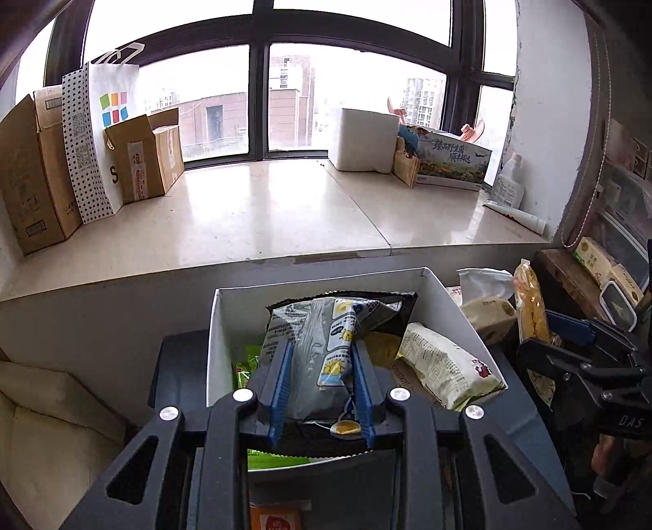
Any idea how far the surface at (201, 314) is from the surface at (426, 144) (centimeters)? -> Roughly 64.4 cm.
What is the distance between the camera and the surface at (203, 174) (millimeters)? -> It's about 603 mm away.
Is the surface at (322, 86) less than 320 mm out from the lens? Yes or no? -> no
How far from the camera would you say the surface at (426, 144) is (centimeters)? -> Roughly 54.3 cm.
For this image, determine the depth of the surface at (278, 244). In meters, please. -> It's about 0.345 m away.
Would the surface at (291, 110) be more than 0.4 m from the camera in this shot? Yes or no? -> yes
